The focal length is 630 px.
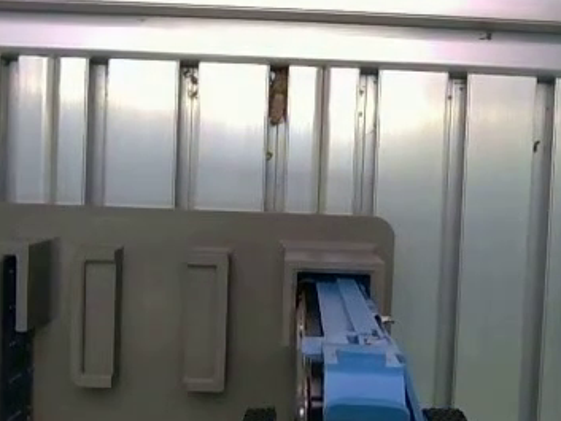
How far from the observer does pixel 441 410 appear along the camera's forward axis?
0.495ft

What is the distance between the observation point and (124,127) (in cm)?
28.3

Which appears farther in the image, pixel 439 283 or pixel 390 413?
pixel 439 283

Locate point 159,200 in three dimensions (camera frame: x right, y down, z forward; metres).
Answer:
(-0.053, -0.004, 0.283)

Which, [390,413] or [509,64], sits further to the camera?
[509,64]

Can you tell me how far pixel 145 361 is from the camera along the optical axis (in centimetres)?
27.8

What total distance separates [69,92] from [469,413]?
23.0 cm

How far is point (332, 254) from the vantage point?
0.250 meters

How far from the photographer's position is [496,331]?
283 mm

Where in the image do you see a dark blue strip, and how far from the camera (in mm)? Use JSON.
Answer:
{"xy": [15, 391], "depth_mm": 266}

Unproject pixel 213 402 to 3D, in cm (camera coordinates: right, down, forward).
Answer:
(-2.9, 8.3, 27.8)

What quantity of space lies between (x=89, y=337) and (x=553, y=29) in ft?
0.799

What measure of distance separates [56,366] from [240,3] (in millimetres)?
178

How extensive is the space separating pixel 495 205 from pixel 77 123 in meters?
0.190

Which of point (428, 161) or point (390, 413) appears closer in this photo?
point (390, 413)

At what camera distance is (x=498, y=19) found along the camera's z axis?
0.273m

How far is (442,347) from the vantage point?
28.5 centimetres

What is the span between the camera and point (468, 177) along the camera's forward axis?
0.917 ft
